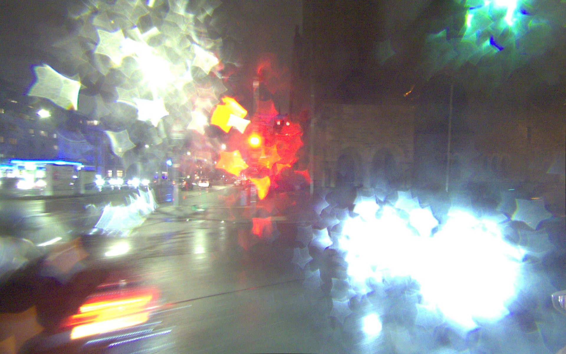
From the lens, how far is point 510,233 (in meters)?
3.59

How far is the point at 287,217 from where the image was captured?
37.3 feet

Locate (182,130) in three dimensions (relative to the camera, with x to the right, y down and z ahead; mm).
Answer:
(-5443, -2471, 15376)

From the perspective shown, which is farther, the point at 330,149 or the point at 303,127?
the point at 303,127

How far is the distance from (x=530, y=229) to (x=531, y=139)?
3755 centimetres

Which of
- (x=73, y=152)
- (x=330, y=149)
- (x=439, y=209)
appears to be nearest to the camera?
(x=439, y=209)

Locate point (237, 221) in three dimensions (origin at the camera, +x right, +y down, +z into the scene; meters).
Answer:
(-1.74, 1.50, 10.64)

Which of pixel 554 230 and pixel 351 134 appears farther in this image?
pixel 351 134

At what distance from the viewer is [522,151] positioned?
106ft

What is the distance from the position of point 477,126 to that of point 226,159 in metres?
43.6

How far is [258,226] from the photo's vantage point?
9170mm

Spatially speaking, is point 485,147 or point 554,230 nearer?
point 554,230

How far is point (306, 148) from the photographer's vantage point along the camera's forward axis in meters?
29.7

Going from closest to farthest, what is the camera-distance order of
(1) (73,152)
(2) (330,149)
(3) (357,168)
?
(2) (330,149), (3) (357,168), (1) (73,152)

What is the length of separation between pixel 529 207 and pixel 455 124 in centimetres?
3122

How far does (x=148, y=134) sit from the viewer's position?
15020 mm

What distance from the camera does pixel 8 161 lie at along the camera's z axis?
58.5 meters

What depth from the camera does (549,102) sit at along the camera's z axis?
35612 mm

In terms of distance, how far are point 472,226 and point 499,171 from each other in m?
34.1

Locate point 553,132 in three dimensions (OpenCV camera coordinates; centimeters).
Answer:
(2989, -499, 3238)

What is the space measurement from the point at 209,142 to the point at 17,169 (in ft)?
229

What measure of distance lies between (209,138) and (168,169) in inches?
179

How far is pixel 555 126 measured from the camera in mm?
32314
